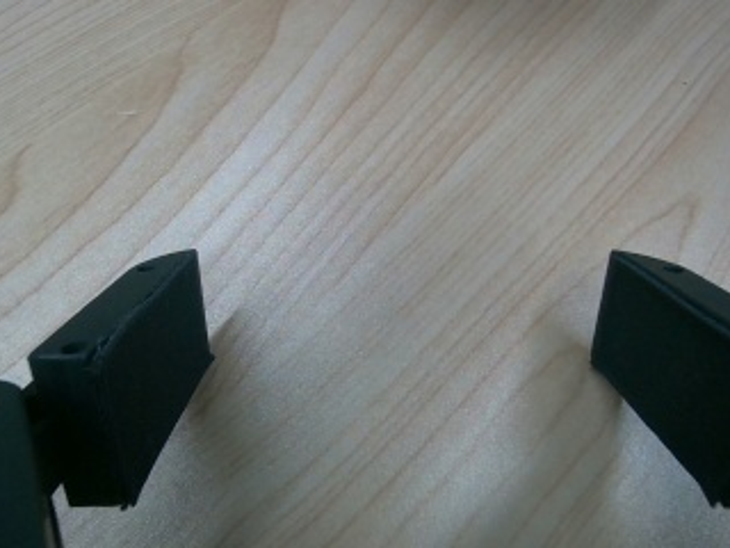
Input: Depth reading at the point at (149, 252)?
Output: The camera depth at the point at (149, 252) is 4.4 inches.
Input: I'm trying to tell which is farther from the camera, the point at (610, 218) or the point at (484, 480).
Output: Comparing how far the point at (610, 218) and the point at (484, 480) are from the camera, the farther is the point at (610, 218).
Input: Who is nearer to the camera, the point at (674, 464) or the point at (621, 186)?
Output: Between the point at (621, 186) and the point at (674, 464), the nearer to the camera turns out to be the point at (674, 464).
Input: How much distance separates the camera from the point at (361, 384)?
Output: The point at (361, 384) is at a depth of 3.9 inches.
Input: What's the camera's distance to the point at (585, 231)?
Output: The point at (585, 231) is at a depth of 4.5 inches.
